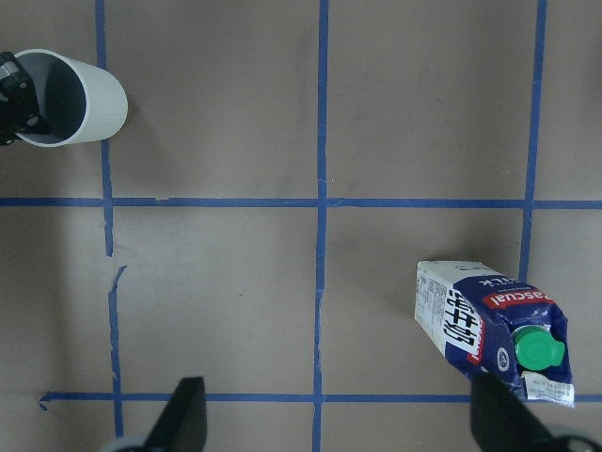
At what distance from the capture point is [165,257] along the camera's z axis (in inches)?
19.92

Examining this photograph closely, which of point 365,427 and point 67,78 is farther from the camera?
point 365,427

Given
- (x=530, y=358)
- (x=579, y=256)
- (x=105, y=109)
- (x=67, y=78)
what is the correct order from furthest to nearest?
(x=579, y=256)
(x=67, y=78)
(x=105, y=109)
(x=530, y=358)

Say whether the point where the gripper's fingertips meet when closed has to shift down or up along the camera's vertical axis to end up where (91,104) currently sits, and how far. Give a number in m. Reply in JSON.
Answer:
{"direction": "up", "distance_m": 0.166}

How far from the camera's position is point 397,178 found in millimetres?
493

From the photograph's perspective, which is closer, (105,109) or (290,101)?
(105,109)

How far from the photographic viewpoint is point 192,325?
20.37 inches

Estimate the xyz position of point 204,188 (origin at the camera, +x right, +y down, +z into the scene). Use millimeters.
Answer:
(-111, -42, 495)

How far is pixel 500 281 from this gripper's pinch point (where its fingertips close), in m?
0.269

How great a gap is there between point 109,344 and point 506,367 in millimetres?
430

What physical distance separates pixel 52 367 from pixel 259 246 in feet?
0.959

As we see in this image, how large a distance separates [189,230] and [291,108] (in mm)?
179

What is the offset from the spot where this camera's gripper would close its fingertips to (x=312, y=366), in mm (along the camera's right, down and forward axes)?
(0, 111, 365)

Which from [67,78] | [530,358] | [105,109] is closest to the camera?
[530,358]

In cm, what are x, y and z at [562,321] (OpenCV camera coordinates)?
(19.5, 7.2, 32.8)

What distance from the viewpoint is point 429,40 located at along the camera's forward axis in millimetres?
472

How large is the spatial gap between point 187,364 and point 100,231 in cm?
18.7

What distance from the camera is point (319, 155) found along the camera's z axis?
1.606ft

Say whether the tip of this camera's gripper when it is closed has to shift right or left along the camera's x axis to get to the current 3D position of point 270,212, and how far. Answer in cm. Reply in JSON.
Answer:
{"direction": "left", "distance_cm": 4.9}

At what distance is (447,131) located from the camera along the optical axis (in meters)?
0.486

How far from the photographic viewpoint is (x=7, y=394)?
1.738 feet

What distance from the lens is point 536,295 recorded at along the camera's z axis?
0.346 meters

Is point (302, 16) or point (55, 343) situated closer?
point (302, 16)

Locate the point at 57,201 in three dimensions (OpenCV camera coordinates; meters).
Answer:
(-0.279, -0.028, 0.497)

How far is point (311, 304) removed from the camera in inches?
20.24

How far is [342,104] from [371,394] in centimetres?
34.2

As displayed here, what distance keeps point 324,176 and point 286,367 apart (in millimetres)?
232
